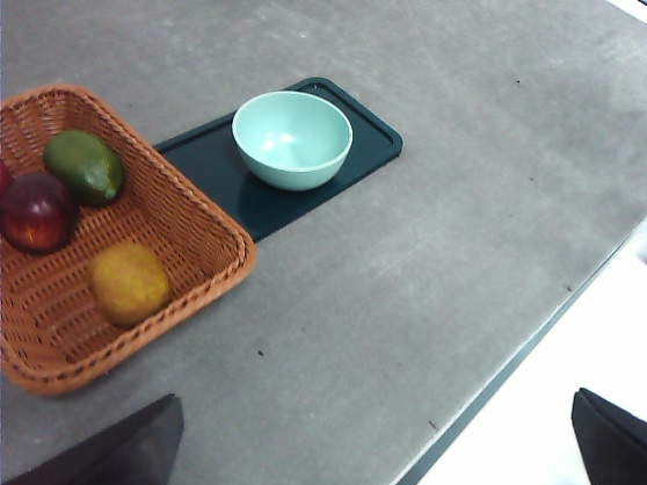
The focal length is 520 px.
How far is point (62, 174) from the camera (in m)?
0.464
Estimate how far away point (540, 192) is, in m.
0.631
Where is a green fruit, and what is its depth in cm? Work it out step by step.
Location: (75, 156)
Edges: (56, 136), (115, 195)
Apparent size = sqrt((115 - 56)^2 + (195 - 136)^2) = 83 px
True size ≈ 7.2 cm
Depth = focal length * true size / apparent size = 520 * 7.2 / 83 = 45.1 cm
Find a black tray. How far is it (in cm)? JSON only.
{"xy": [204, 153], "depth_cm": 57.6}
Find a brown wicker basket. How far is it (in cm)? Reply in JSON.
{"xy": [60, 345], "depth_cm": 41.8}
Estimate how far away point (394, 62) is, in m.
0.739
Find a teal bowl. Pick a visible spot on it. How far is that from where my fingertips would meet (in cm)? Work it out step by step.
Where the fingertips would meet: at (384, 405), depth ≈ 12.3 cm
Teal bowl: at (292, 136), depth ≈ 59.8 cm
Forward = object depth - fingertip depth = 59.8 - 12.3 = 47.5 cm
Right of the fingertips ≈ -10.0 cm
Down from the fingertips ≈ -19.1 cm
Distance = sqrt(forward^2 + right^2 + down^2) = sqrt(47.5^2 + (-10.0)^2 + (-19.1)^2) = 52.2 cm
